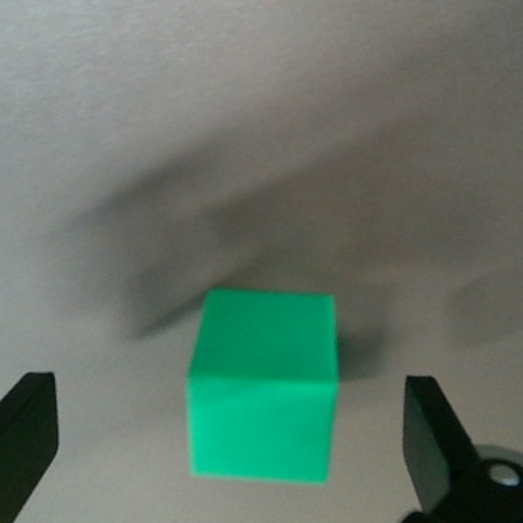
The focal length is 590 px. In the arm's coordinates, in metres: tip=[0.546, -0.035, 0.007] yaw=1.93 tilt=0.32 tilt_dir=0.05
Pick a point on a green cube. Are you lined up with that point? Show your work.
Green cube: at (261, 395)
Going straight down, the gripper lands at: (231, 412)
Error right in the image ≈ 0.012 m
Error up in the image ≈ 0.026 m
Image right, in the arm's axes = (cos(yaw), sin(yaw)) = (cos(1.93), sin(1.93)) = (-0.352, 0.936)
Image up, in the arm's axes = (-sin(yaw), cos(yaw)) = (-0.936, -0.352)
Move = error right × image right + error up × image up = 0.012 × (-0.352, 0.936) + 0.026 × (-0.936, -0.352) = (-0.029, 0.002) m
New position = tip + move = (0.546, -0.035) + (-0.029, 0.002) = (0.517, -0.033) m
Distance to move = √((-0.029)² + 0.002²) = 0.029 m
Lined up (within 0.02 m)? 0.029 ≥ 0.02, so no
